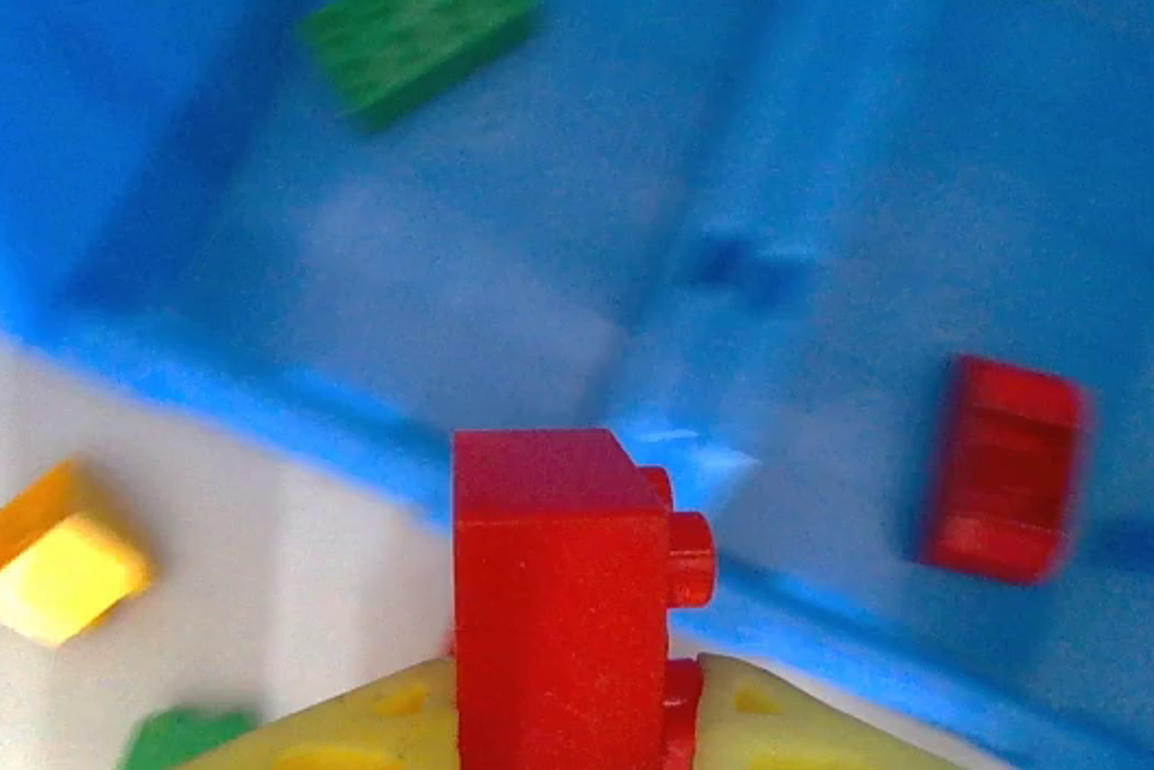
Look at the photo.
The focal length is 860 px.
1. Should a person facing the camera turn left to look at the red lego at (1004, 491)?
yes
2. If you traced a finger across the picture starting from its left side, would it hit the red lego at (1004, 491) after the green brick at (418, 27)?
yes
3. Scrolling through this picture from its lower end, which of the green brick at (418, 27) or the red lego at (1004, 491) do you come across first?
the red lego
